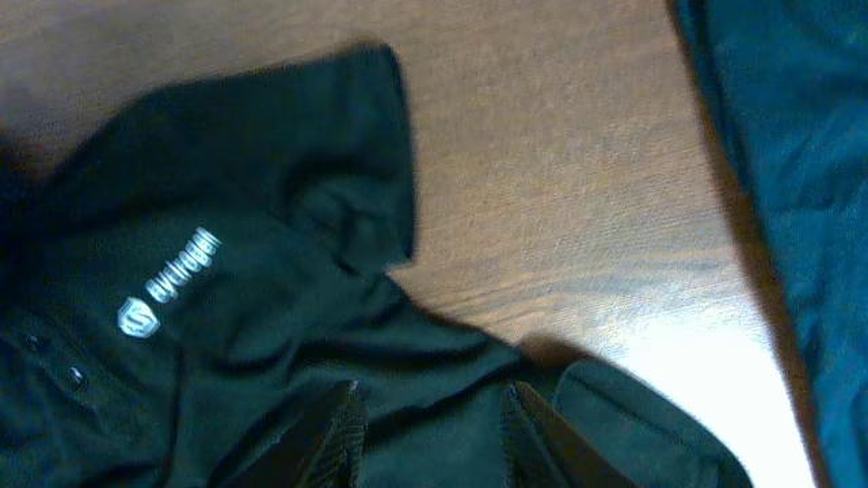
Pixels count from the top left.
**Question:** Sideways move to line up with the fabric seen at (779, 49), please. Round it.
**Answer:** Right by 19 centimeters

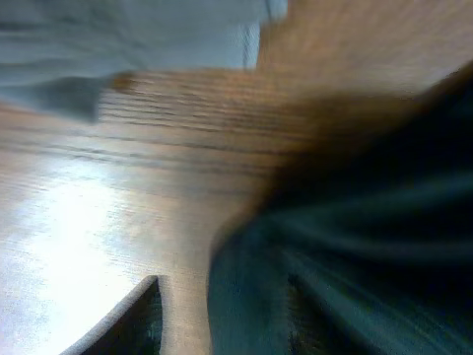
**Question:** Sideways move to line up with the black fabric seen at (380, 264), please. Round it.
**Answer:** Right by 6 centimeters

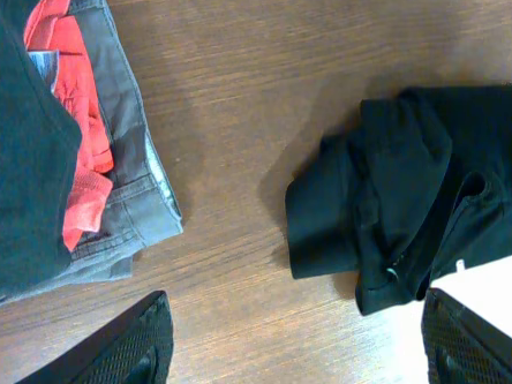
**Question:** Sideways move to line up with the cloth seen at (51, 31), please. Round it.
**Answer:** Left by 19 centimeters

